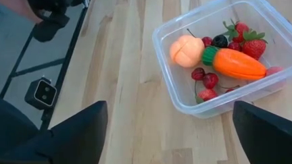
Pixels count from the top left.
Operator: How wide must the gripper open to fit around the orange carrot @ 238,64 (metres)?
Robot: About 0.036 metres across.
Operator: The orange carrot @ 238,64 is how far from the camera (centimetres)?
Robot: Somewhere near 29.8 centimetres.
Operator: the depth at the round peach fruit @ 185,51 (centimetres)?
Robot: About 33.7 centimetres from the camera.
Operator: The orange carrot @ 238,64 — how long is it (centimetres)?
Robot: I'd guess 9.1 centimetres.
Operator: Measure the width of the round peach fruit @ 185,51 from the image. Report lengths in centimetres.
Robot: The round peach fruit @ 185,51: about 5.1 centimetres.
